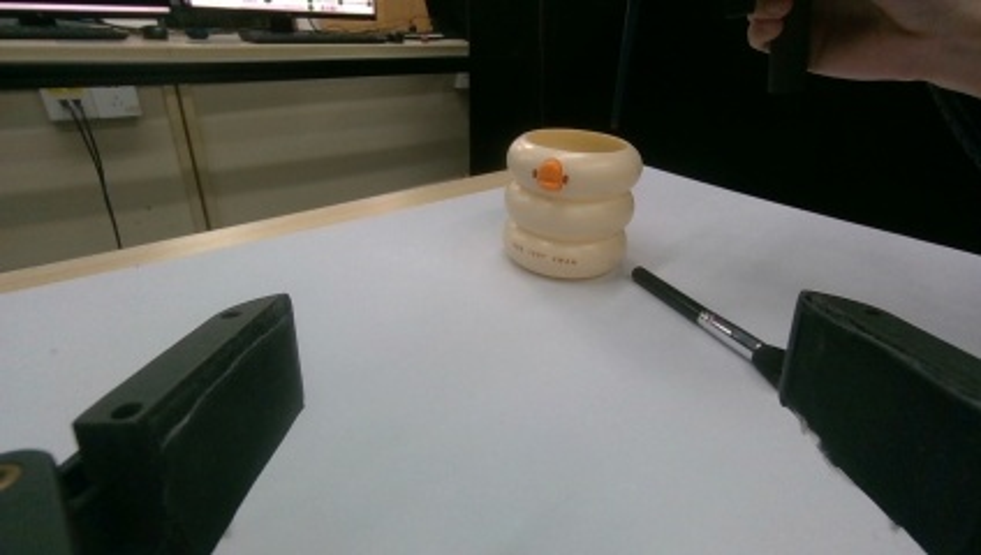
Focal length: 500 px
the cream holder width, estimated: 96 millimetres
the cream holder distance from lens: 360 millimetres
